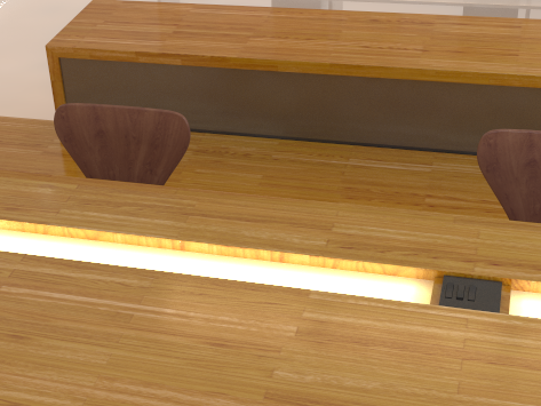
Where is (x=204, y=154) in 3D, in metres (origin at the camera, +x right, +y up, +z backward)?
(-0.26, 0.18, -3.89)

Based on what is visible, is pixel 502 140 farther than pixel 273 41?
No

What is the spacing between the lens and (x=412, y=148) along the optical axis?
388cm

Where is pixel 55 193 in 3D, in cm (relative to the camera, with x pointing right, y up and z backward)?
(-40, 2, -188)

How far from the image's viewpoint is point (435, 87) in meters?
3.73

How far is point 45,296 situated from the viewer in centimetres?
160

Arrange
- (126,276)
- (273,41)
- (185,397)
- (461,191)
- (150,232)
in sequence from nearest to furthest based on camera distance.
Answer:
1. (185,397)
2. (126,276)
3. (150,232)
4. (461,191)
5. (273,41)

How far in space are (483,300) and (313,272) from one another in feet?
0.90

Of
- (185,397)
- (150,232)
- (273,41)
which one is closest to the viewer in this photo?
(185,397)

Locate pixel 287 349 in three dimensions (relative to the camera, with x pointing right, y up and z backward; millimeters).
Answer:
(24, -214, -1481)

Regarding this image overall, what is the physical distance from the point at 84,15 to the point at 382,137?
1.38 m

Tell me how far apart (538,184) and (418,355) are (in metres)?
1.20

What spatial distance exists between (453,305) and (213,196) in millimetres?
994

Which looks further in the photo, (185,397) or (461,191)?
(461,191)

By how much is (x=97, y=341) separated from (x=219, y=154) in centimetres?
241

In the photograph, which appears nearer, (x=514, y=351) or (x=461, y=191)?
(x=514, y=351)

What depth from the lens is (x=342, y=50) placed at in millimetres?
3847

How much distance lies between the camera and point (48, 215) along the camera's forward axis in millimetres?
1812

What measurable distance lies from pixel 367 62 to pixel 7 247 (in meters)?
2.23

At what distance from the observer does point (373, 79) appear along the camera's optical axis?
3771 mm

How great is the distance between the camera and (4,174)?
8.46 feet

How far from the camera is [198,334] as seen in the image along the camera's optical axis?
59.6 inches

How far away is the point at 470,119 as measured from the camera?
377 cm
